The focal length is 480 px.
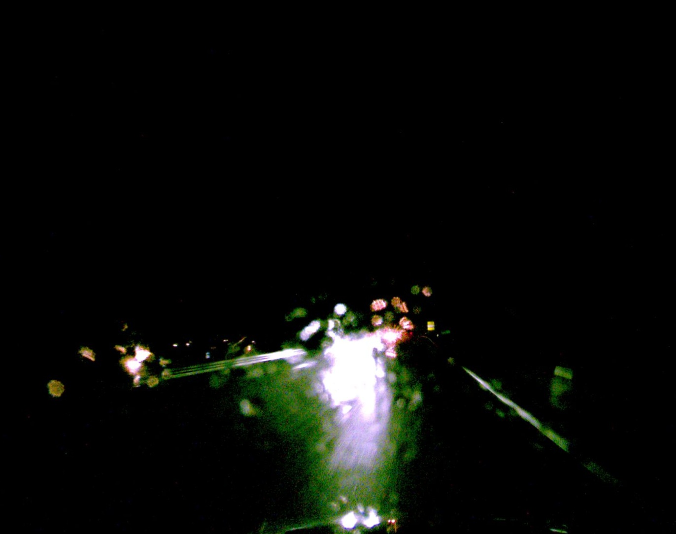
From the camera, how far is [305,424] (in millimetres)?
7757

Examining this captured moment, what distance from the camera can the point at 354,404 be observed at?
1005 cm

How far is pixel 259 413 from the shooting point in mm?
9232

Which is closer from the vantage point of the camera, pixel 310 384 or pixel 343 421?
pixel 343 421

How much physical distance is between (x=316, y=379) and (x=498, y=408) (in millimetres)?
8206

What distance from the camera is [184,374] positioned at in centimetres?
1260

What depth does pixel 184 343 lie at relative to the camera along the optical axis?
12546mm

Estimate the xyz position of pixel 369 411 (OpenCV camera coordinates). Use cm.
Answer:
(58, 273, 898)

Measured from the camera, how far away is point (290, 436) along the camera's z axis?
697cm

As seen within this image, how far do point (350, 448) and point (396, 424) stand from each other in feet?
4.69

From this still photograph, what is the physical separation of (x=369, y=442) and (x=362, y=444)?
121mm

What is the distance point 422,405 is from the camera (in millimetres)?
9368

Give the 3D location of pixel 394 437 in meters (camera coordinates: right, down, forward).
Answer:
(0.79, 2.41, 6.61)

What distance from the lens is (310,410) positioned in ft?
30.3

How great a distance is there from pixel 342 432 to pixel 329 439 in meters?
0.40

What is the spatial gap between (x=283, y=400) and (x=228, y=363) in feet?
19.0

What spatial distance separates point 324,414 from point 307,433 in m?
1.87

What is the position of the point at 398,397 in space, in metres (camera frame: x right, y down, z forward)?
(1.38, 2.97, 10.80)

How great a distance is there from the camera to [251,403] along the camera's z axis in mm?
10759
